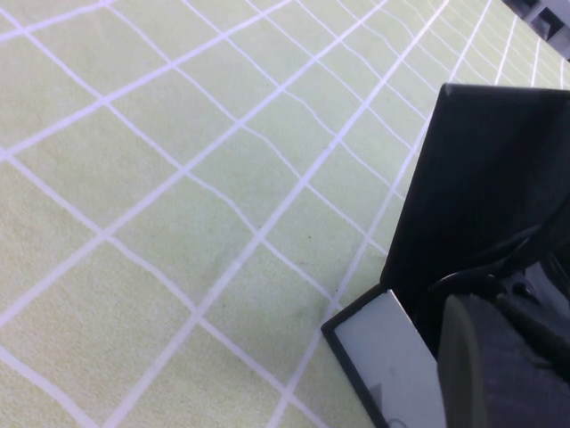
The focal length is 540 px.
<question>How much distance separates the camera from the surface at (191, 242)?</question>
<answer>18.9 cm.</answer>
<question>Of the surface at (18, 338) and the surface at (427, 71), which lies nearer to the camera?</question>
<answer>The surface at (18, 338).</answer>
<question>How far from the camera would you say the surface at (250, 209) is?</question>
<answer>21.4 cm.</answer>
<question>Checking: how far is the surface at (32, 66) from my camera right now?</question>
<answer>19.6 cm.</answer>
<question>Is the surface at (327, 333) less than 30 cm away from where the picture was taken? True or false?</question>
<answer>True.</answer>
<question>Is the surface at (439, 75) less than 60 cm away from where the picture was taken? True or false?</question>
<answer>True.</answer>
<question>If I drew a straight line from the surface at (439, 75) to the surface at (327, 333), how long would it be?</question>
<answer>26.9 cm.</answer>
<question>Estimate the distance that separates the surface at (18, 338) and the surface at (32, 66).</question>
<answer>10.4 cm.</answer>
